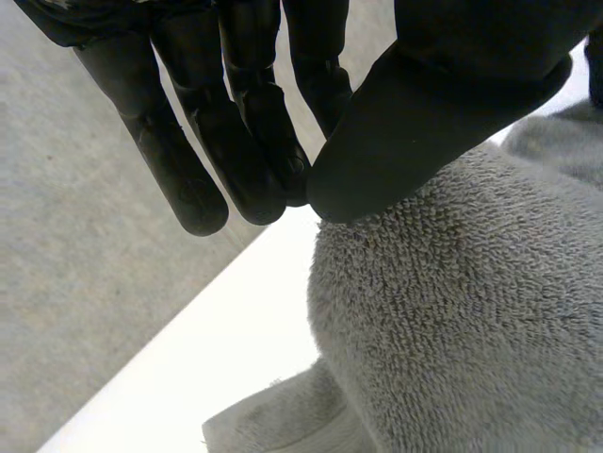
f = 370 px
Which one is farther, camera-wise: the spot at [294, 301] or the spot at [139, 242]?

The spot at [139, 242].

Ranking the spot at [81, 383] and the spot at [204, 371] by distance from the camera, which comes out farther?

The spot at [81, 383].

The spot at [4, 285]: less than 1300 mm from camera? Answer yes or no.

Yes.

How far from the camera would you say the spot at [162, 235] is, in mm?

635 mm.

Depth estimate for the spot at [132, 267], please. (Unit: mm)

613 mm.

